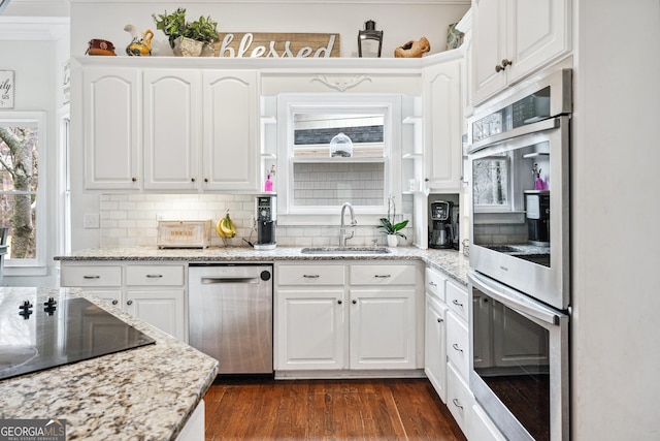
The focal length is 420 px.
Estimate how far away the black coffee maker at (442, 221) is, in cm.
326.2
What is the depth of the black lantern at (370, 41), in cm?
326.0
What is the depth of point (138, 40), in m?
3.230
